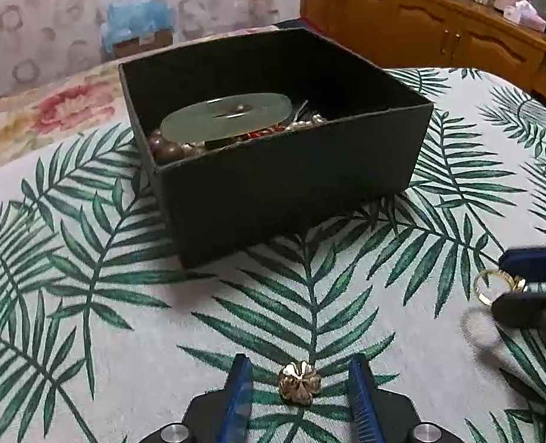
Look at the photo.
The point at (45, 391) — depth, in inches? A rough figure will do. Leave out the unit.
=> 5
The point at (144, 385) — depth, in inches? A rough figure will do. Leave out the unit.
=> 5
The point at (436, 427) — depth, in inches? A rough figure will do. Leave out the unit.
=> 3
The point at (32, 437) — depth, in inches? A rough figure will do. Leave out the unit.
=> 4
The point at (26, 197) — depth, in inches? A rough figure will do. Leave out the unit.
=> 8
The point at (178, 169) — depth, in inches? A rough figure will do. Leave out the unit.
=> 5
